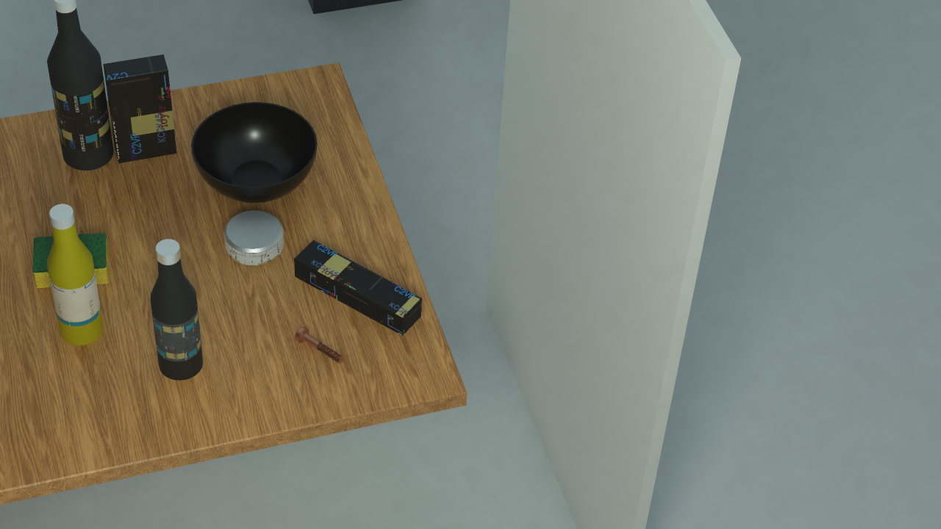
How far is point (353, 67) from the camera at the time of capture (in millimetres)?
3941

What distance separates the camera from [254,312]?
2.521m

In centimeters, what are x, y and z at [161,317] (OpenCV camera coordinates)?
(-40.4, 7.0, 234.2)

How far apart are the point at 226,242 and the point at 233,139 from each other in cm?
22.0

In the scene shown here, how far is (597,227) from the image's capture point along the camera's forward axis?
8.863ft

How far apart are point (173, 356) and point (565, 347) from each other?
2.670ft

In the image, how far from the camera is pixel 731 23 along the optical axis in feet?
13.467

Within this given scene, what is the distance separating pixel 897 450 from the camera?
10.782 feet

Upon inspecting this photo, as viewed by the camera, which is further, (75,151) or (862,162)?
(862,162)

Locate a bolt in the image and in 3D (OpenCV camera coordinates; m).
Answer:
[317,344], at (-0.211, 0.111, 2.465)

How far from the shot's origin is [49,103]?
150.36 inches

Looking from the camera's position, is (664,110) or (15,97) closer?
(664,110)

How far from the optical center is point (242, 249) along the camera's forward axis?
8.389ft

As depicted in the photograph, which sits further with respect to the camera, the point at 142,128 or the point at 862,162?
the point at 862,162

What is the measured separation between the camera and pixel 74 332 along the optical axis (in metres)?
2.446

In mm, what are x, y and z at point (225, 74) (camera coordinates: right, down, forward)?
(-534, -414, 3907)

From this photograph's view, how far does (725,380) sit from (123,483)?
3.693ft

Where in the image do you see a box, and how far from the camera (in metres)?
(358, 287), 2.508 metres

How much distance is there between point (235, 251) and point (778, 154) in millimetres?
1608
